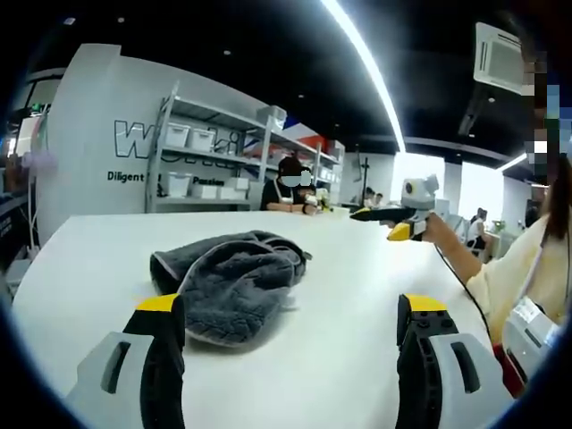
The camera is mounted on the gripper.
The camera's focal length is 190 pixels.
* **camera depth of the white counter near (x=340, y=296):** 1.0 feet
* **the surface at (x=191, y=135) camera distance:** 6.0 feet
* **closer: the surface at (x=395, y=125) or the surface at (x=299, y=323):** The surface at (x=299, y=323)
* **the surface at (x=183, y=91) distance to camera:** 6.7 feet
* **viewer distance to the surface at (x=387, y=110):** 9.0 feet
